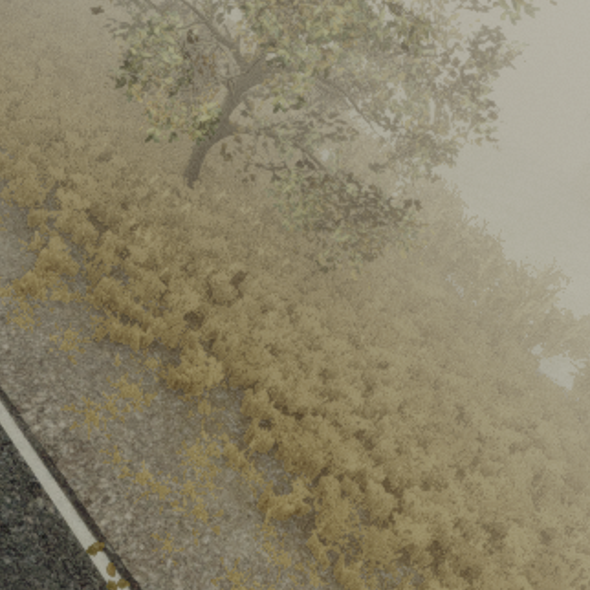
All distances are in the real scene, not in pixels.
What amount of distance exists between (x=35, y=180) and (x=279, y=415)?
6594mm

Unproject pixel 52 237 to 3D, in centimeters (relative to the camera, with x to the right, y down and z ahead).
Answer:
(-452, -111, 1069)

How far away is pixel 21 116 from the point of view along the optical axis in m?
13.4

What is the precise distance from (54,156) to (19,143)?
79 centimetres

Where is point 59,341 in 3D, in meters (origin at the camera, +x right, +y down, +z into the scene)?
(-3.59, 0.67, 8.95)

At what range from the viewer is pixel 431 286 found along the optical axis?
16.1m

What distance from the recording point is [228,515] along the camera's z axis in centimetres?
815

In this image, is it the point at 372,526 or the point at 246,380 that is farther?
the point at 246,380

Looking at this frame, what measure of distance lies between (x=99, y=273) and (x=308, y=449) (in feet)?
15.2

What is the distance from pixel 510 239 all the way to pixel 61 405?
21917mm

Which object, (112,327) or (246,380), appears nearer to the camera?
(112,327)

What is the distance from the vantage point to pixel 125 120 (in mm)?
15769

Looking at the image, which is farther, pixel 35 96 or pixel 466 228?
pixel 466 228

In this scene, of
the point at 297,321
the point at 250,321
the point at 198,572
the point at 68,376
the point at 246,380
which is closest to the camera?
the point at 198,572

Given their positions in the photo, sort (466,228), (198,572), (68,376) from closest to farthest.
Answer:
1. (198,572)
2. (68,376)
3. (466,228)

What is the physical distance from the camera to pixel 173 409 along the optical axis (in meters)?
9.03

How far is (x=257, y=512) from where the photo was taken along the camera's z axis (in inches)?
331

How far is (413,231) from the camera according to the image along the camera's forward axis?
44.0 ft

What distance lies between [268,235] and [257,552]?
7.85 m

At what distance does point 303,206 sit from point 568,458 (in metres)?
7.88

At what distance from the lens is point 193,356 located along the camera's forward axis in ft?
31.0

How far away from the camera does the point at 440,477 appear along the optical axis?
10.8 meters
